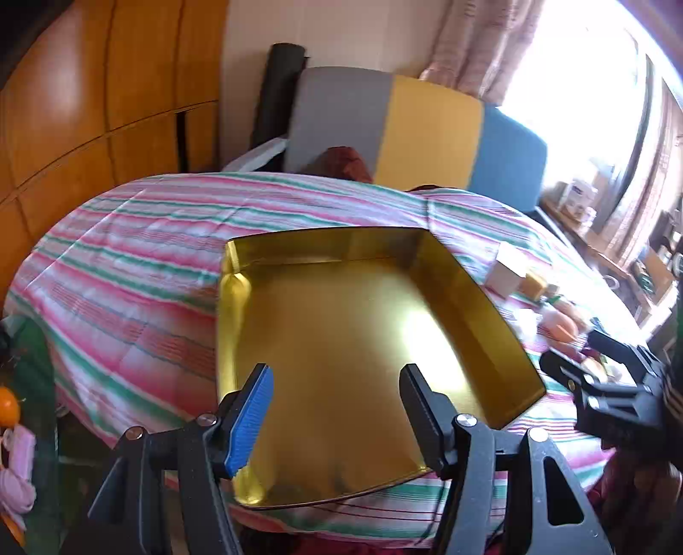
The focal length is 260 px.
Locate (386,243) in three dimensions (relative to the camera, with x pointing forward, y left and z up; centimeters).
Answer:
(35.2, -7.0, 7.6)

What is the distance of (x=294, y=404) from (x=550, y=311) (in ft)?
1.299

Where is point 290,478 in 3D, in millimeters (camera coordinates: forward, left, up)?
(166, 35, -140)

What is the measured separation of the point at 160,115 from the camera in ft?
2.200

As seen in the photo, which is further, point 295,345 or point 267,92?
point 267,92

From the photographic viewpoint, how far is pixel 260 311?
27.9 centimetres

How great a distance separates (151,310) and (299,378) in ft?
0.647

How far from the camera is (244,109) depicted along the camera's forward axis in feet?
3.473

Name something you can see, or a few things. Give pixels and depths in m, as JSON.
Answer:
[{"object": "empty gold tin tray", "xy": [341, 341], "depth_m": 0.265}]

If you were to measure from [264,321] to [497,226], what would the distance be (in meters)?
0.534

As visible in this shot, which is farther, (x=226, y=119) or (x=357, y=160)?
(x=226, y=119)

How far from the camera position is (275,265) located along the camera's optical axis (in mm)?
332

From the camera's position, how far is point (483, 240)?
1.574 ft

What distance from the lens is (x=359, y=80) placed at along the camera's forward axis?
0.761m

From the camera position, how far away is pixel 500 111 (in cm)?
71.7

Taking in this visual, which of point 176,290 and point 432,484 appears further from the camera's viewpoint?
point 176,290

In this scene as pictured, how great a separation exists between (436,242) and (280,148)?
2.726 feet

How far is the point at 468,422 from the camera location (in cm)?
7.2
